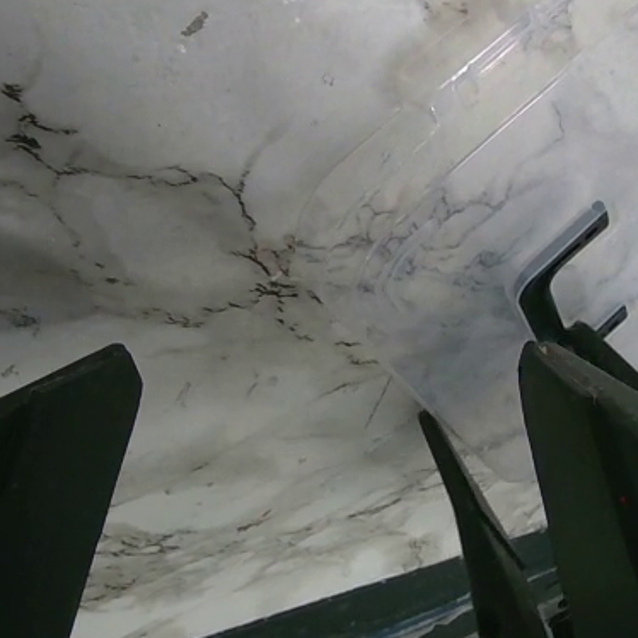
If the marble at [92, 69] were moved slightly leftward in the frame, would it get farther from the lid at [632, 89] in the image?
A. no B. yes
Answer: B
If the marble at [92, 69] and the lid at [632, 89] were packed into a tray keeping their left-to-right order from the photo, which end would the marble at [92, 69] go in, left or right?
A. right B. left
Answer: B
A laser rangefinder at the camera fires one pulse that strikes both the lid at [632, 89] and the marble at [92, 69]. Does the reflection off the lid at [632, 89] come back earlier?
A. yes B. no
Answer: B
